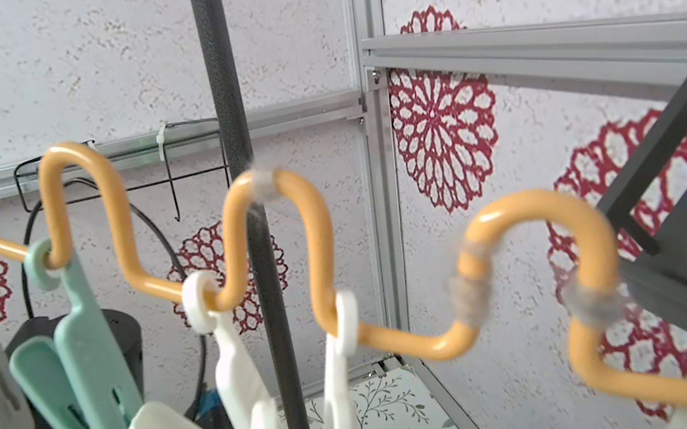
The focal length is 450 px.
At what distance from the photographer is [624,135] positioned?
1.030 feet

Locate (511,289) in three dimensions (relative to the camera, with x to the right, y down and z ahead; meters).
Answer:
(0.165, 0.070, 0.467)

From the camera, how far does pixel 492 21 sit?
1.306ft

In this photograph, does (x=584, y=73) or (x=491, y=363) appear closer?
(x=584, y=73)

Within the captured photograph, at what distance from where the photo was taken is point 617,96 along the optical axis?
0.311 metres

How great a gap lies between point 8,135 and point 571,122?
564mm

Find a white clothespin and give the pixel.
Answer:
(336, 383)

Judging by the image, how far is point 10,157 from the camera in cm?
48.3

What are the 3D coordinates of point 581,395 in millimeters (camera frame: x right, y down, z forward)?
(206, 149, 411)

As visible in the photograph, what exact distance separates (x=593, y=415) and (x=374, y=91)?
40.6cm

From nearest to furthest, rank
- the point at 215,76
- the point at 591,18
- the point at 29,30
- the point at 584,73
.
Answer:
1. the point at 215,76
2. the point at 584,73
3. the point at 591,18
4. the point at 29,30

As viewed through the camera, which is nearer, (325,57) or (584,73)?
(584,73)

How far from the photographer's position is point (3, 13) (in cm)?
44.7

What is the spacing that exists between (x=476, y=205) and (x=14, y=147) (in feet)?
1.708

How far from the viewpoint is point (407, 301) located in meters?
0.713

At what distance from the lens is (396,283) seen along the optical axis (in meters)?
0.702

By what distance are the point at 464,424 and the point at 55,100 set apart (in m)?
0.614

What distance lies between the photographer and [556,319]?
417mm
